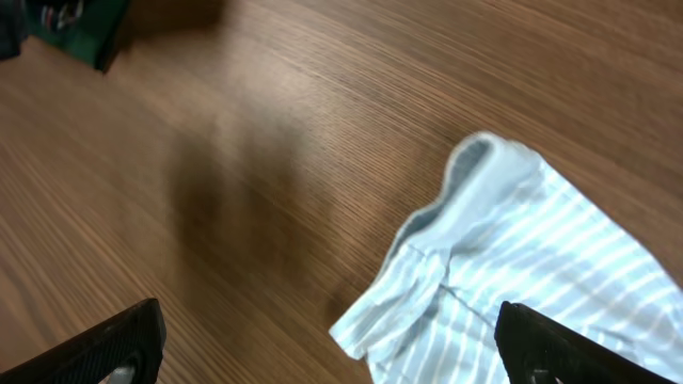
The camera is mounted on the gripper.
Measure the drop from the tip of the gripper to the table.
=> 0.164 m
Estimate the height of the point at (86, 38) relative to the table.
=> 0.020 m
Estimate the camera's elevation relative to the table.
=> 0.257 m
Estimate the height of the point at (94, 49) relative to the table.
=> 0.016 m
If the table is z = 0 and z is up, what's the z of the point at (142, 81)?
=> 0.000 m
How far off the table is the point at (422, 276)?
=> 0.018 m
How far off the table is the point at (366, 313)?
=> 0.017 m
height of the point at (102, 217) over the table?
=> 0.000 m
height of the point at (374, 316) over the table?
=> 0.016 m
